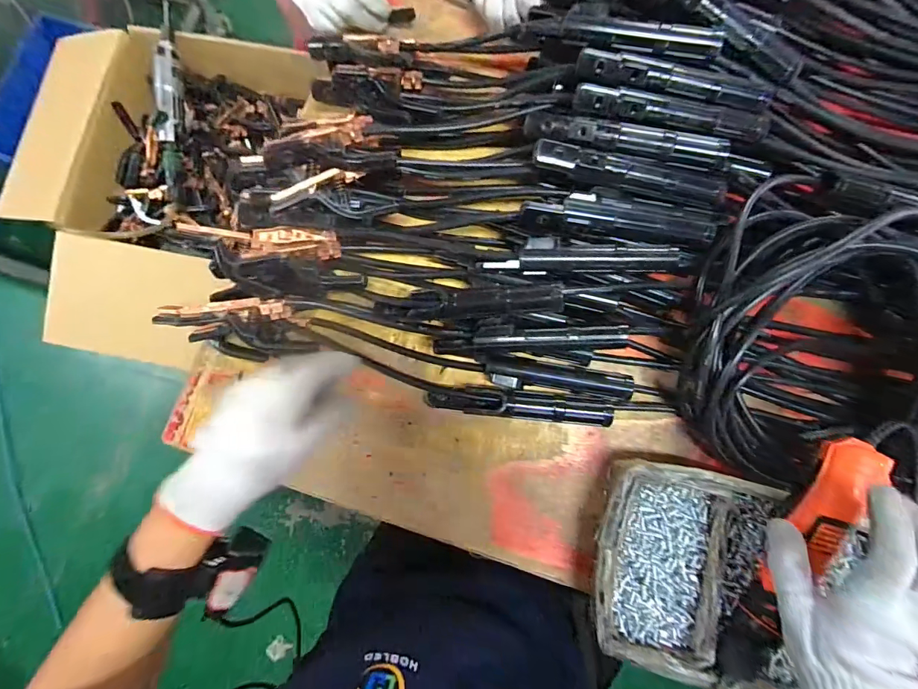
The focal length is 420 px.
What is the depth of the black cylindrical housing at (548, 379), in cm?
45.8
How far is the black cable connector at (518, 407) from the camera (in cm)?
45.2
